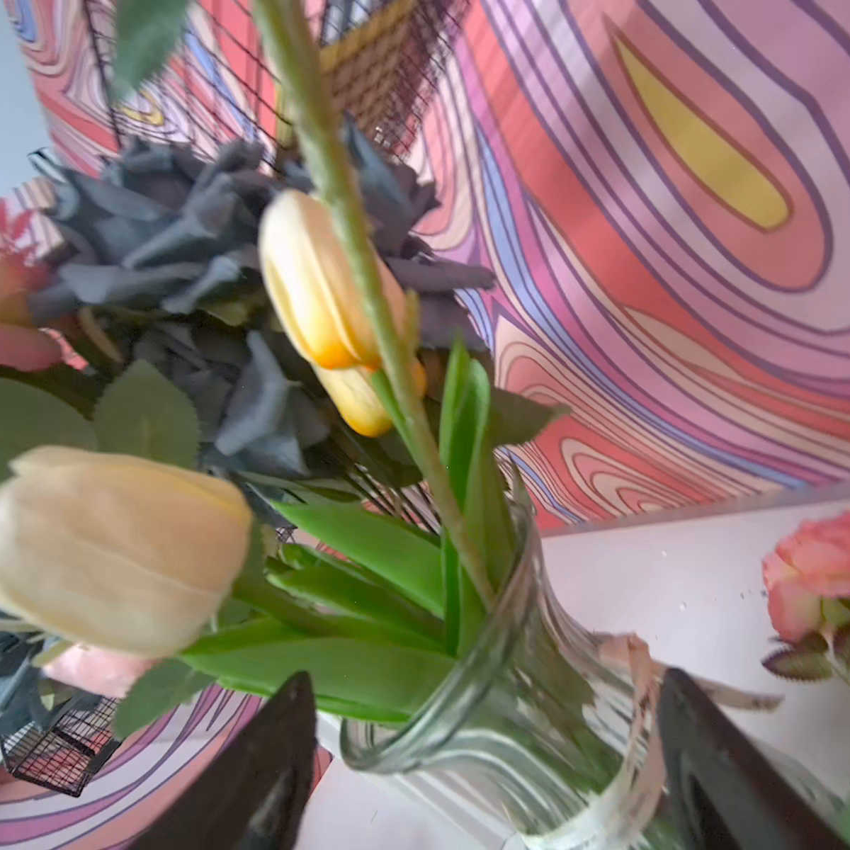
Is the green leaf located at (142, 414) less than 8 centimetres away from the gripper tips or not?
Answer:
Nope.
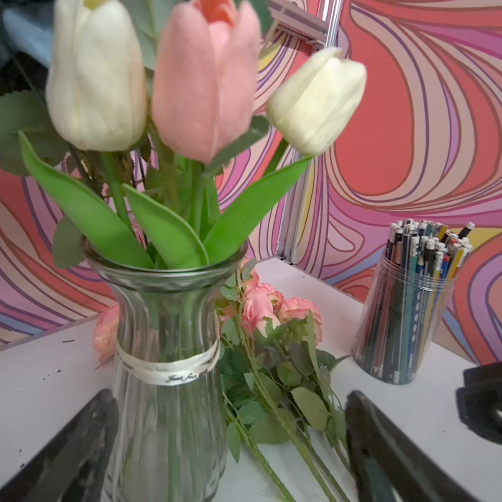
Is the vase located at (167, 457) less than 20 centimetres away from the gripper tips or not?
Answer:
Yep.
